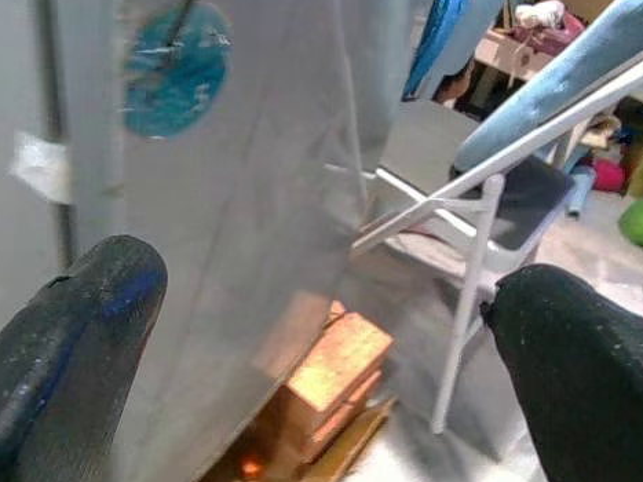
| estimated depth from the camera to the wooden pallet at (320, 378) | 819 mm |
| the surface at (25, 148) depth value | 278 mm |
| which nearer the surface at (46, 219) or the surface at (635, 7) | the surface at (46, 219) |
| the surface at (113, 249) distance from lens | 92 mm |
